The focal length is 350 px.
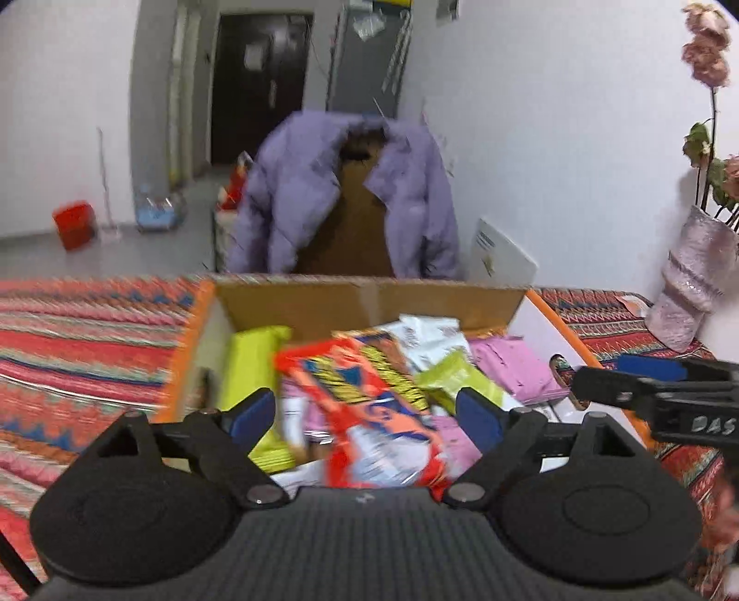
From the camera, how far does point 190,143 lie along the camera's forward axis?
124.95 inches

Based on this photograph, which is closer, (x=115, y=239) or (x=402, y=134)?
(x=402, y=134)

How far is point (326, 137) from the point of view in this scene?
0.884 m

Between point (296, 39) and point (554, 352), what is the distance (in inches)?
178.41

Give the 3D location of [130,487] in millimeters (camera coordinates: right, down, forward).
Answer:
(-47, 36, 50)

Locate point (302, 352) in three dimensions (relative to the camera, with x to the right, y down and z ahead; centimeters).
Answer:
(-4.8, 3.3, 25.5)

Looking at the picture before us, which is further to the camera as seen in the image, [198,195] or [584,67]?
[198,195]

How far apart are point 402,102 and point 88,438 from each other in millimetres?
2777

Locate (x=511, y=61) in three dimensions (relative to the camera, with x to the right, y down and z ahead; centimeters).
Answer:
(57.0, -97.5, 101.8)

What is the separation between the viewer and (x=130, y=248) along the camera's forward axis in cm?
198.7

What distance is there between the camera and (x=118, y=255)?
1884 mm

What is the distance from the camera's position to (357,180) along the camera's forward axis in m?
0.956

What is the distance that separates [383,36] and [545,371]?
2805 millimetres

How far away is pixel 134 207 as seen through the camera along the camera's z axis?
2059 millimetres

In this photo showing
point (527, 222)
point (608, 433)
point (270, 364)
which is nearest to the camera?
point (608, 433)

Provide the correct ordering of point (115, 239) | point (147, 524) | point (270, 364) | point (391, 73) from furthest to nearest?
point (391, 73)
point (115, 239)
point (270, 364)
point (147, 524)

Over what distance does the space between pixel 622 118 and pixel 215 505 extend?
1.025 m

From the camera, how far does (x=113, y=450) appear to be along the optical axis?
0.069 metres

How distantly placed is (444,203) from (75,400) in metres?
1.016

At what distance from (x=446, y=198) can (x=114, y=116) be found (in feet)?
7.549

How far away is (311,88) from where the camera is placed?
143.26 inches

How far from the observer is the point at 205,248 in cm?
208.8

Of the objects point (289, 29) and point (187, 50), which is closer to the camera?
point (187, 50)
